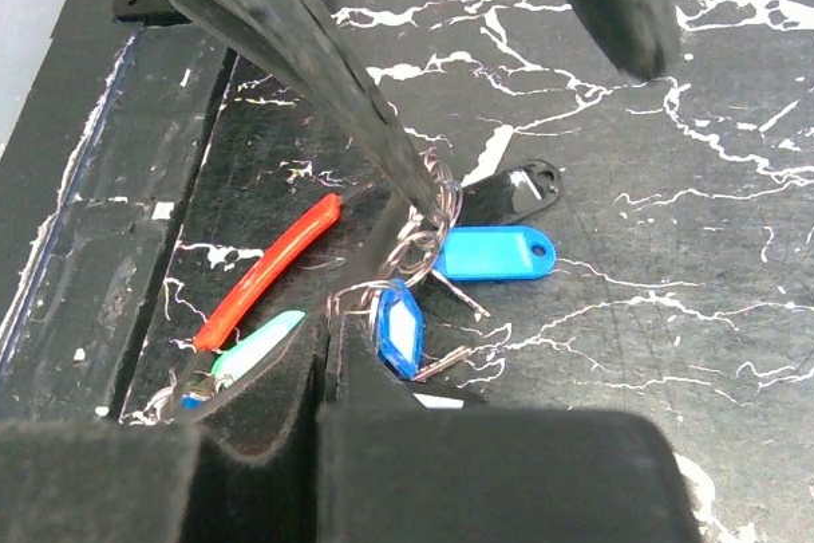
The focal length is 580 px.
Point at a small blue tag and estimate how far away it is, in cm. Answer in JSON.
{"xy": [485, 251], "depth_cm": 20.9}
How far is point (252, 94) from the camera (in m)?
0.286
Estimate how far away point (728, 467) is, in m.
0.176
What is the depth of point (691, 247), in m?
0.204
